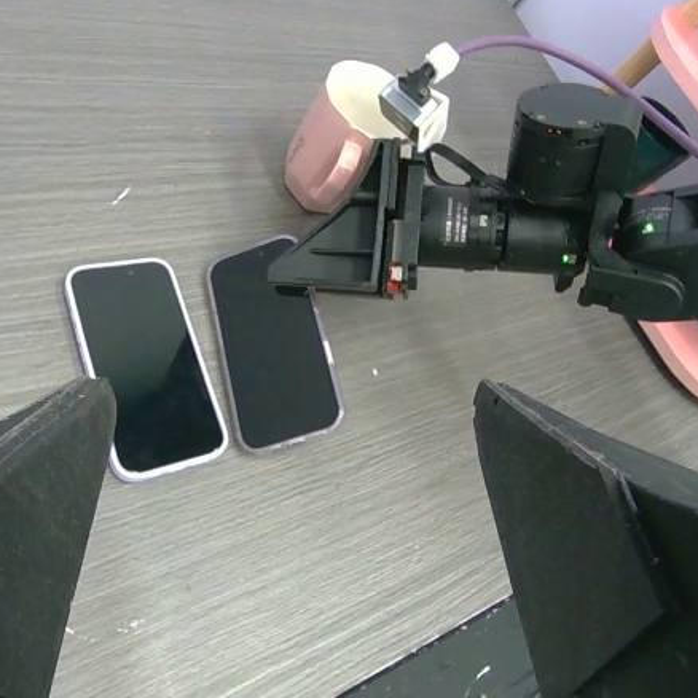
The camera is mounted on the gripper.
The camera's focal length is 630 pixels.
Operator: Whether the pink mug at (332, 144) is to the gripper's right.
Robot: Yes
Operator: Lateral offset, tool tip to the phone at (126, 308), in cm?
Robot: 11.6 cm left
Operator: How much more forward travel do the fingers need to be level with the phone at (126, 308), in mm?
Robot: 193 mm
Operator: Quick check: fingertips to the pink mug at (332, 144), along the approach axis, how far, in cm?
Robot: 32.2 cm
